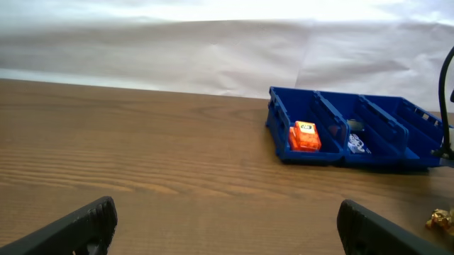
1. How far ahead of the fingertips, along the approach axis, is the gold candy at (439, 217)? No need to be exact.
around 17 cm
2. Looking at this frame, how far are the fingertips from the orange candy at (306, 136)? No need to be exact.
around 33 cm
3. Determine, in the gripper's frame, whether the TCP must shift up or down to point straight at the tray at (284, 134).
down
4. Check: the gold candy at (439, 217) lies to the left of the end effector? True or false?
false
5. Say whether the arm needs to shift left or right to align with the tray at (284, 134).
right
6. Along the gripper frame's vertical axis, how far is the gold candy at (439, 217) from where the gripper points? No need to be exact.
17 cm down
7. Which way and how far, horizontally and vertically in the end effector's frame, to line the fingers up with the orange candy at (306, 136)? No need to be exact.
13 cm to the right; 11 cm down
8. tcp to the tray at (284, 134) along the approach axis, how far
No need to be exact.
around 27 cm
